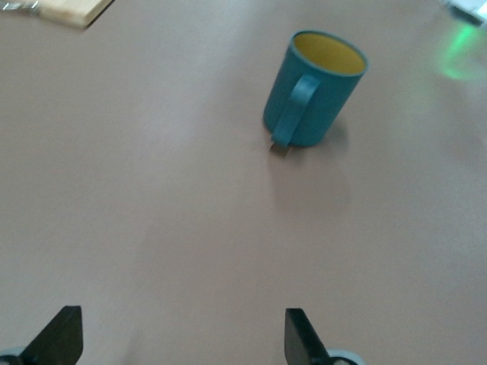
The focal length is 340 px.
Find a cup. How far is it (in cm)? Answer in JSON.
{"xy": [315, 92], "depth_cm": 32.5}
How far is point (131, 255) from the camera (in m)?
0.256
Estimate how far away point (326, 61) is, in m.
0.371
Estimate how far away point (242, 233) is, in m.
0.289
